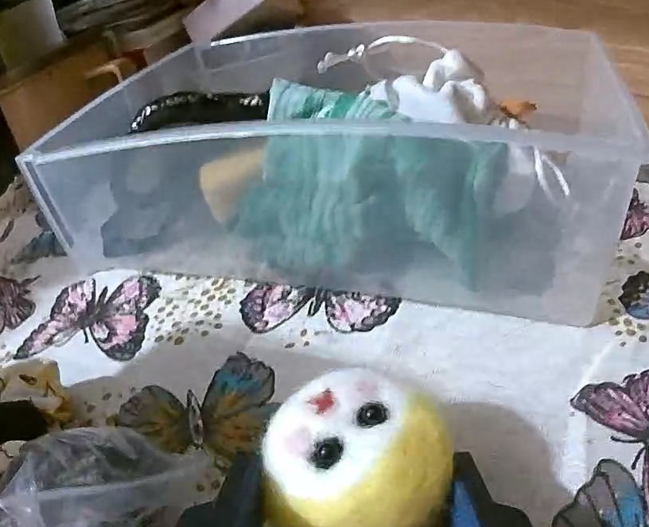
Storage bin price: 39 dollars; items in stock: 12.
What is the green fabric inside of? The green fabric is inside a clear plastic bin.
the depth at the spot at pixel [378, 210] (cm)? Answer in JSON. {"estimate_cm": 15.8}
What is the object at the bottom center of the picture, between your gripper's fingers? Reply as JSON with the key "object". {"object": "fuzzy yellow and white ball with two black eyes"}
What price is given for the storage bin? The storage bin's price is given as 39 dollars.
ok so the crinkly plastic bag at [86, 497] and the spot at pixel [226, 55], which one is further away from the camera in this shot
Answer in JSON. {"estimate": "spot at pixel [226, 55]"}
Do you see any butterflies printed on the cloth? Yes, there are butterflies printed on the cloth.
